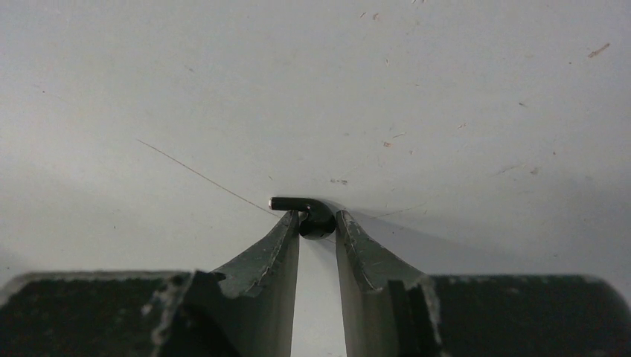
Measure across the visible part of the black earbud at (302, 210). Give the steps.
True size ≈ 2.7 cm
Edges: (287, 197), (330, 234)
Size in the image = √((330 - 287)² + (234 - 197)²) = 57 px
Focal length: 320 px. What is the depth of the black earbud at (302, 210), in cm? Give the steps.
Depth = focal length · true size / size in the image = 320 · 2.7 / 57 = 15.2 cm
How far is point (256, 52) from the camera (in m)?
0.13
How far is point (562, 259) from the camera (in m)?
0.15
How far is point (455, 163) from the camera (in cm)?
13.8
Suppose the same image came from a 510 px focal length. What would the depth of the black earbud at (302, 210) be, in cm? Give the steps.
Depth = focal length · true size / size in the image = 510 · 2.7 / 57 = 24.2 cm
